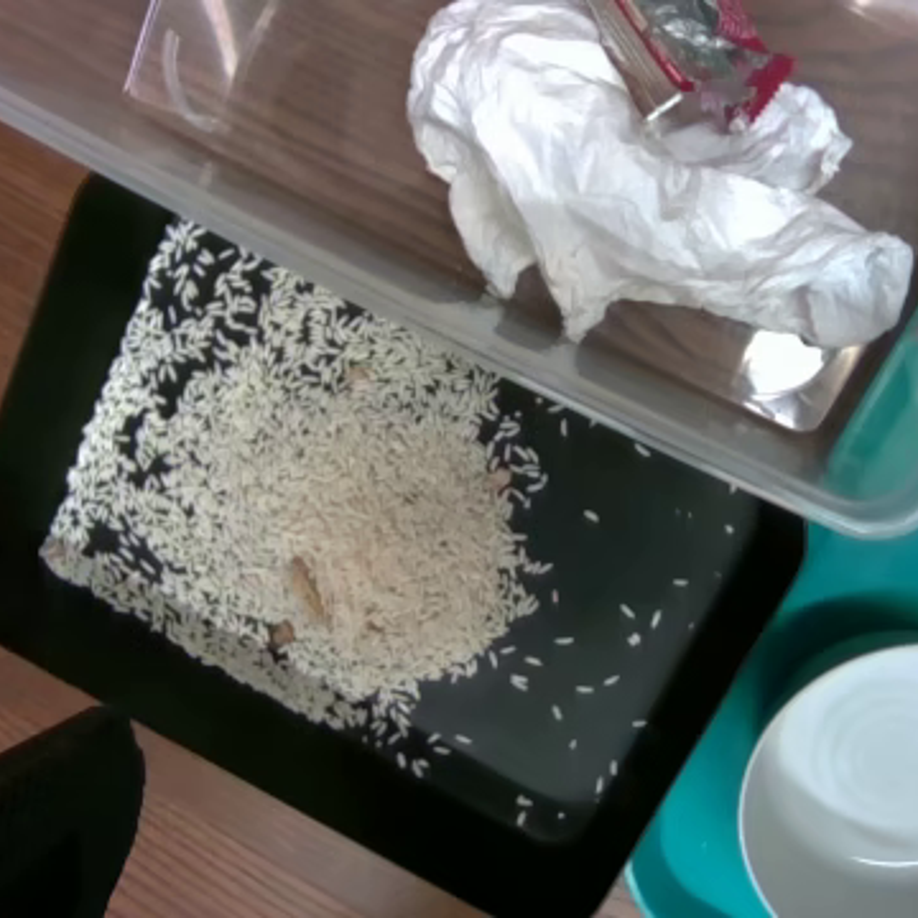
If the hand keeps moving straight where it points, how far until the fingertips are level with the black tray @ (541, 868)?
14.8 cm

